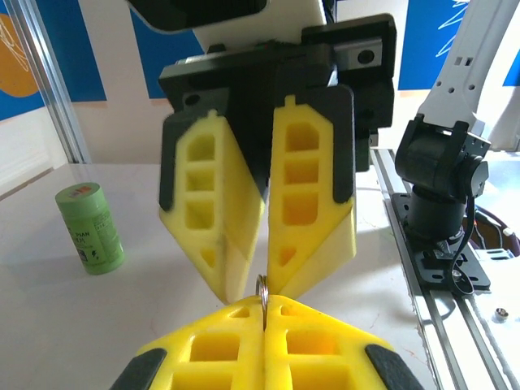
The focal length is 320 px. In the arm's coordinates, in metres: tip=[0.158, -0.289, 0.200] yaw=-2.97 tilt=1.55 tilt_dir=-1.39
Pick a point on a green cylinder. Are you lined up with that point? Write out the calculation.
Green cylinder: at (82, 203)
Going straight down, the gripper lands: below the image
Offset right in the image ≈ -0.213 m
Offset up in the image ≈ 0.243 m
Image right, in the arm's axes = (cos(yaw), sin(yaw)) = (cos(-2.97), sin(-2.97)) = (-0.985, -0.171)
Image up, in the arm's axes = (-sin(yaw), cos(yaw)) = (0.171, -0.985)
Move = offset right × image right + offset up × image up = -0.213 × (-0.985, -0.171) + 0.243 × (0.171, -0.985) = (0.251, -0.203) m
New position = tip + move = (0.158, -0.289) + (0.251, -0.203) = (0.409, -0.492) m
Length of the move = √(0.251² + (-0.203)²) = 0.323 m
Lined up (within 0.02 m)? 0.323 ≥ 0.02, so no
